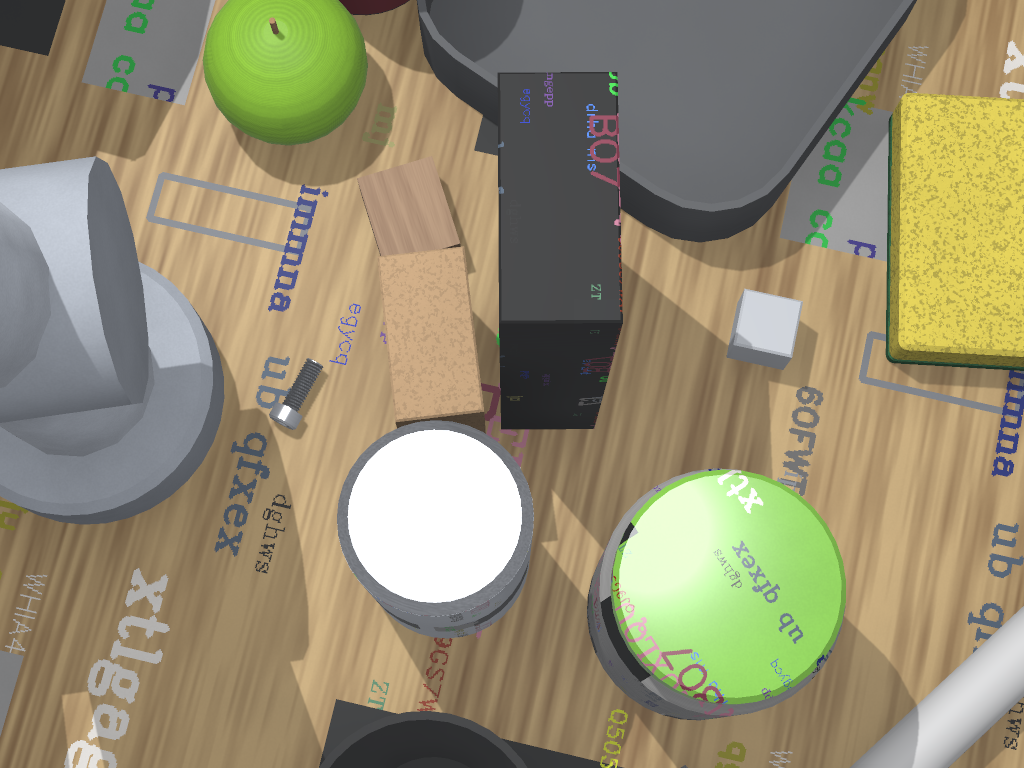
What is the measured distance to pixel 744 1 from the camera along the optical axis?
72.4 centimetres

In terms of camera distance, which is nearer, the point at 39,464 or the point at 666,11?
the point at 39,464

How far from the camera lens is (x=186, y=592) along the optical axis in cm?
67.3

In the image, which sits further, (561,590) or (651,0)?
(651,0)

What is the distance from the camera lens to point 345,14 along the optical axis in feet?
2.218

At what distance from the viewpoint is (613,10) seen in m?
0.723

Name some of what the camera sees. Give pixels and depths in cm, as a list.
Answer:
- block (408, 209): 68.6 cm
- cube (764, 329): 67.2 cm

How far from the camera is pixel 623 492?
0.682m

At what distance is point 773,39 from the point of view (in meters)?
0.721

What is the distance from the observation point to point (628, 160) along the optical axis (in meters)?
0.709

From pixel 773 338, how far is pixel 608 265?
0.560 ft

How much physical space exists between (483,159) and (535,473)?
0.137 metres

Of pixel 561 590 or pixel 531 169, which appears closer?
pixel 531 169

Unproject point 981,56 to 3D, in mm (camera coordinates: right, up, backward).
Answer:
(203, 141, -723)

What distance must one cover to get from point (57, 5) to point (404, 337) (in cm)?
24.8

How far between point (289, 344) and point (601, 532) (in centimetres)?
15.1

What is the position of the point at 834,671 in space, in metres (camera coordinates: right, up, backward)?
(0.128, -0.115, -0.667)

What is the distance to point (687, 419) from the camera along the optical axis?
0.688 meters
